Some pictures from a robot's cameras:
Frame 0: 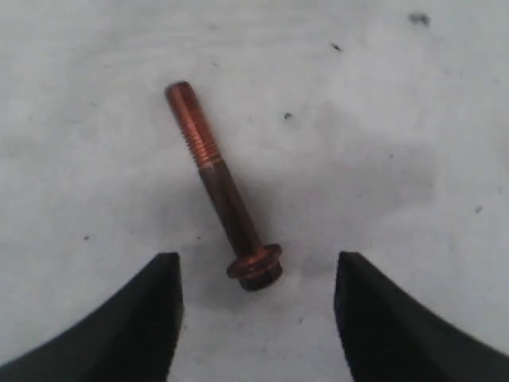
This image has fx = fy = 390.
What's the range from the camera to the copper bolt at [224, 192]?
0.131 metres

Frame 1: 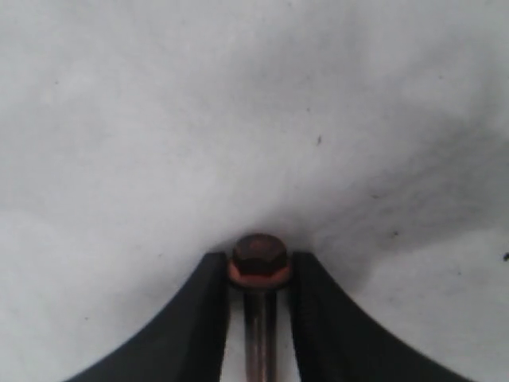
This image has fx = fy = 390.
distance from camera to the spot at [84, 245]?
0.126 metres

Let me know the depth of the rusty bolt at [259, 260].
0.108 metres

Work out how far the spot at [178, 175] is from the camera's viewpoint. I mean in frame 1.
0.119 metres

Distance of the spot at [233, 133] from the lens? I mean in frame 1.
0.115 metres

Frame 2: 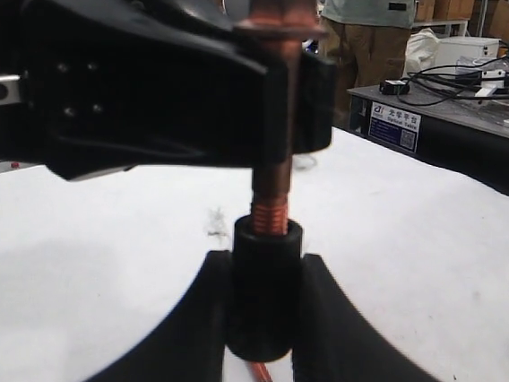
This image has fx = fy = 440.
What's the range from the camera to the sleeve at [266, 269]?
0.118 metres

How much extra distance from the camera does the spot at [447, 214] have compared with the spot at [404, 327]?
0.199 metres

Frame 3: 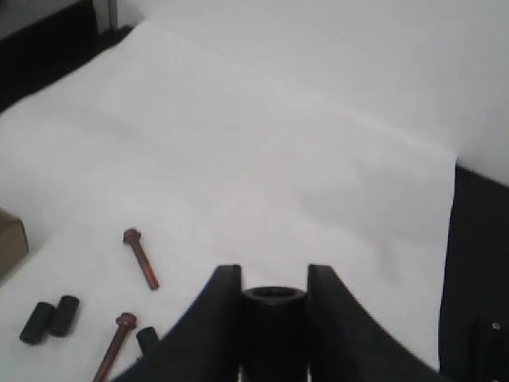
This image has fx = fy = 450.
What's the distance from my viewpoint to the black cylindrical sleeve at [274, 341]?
0.106 metres

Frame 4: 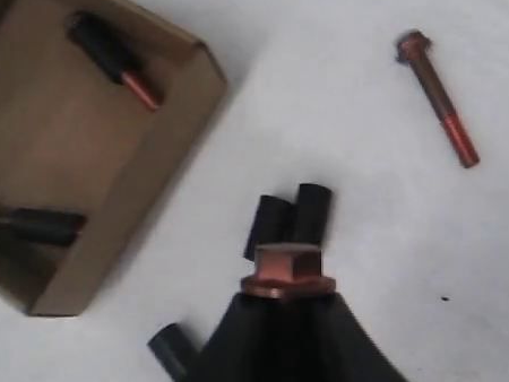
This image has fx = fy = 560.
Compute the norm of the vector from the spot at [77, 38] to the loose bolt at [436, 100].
0.207 metres

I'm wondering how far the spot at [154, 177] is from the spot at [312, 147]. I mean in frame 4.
0.088 metres

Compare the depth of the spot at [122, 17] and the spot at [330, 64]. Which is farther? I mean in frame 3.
The spot at [122, 17]

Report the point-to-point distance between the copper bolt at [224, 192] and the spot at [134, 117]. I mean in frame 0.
0.039 metres

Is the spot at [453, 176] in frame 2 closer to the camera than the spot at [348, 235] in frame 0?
No

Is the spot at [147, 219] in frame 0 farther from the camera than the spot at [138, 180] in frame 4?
No

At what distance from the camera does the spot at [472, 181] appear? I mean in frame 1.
0.115 metres

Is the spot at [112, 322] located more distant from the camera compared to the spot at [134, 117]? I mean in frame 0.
No

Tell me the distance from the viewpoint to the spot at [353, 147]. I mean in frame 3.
0.697 metres

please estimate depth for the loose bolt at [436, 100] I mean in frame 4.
0.296 metres

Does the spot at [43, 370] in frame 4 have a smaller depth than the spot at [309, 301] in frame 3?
No

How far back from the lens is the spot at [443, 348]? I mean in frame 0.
0.069 metres

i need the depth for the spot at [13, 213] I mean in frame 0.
0.127 metres

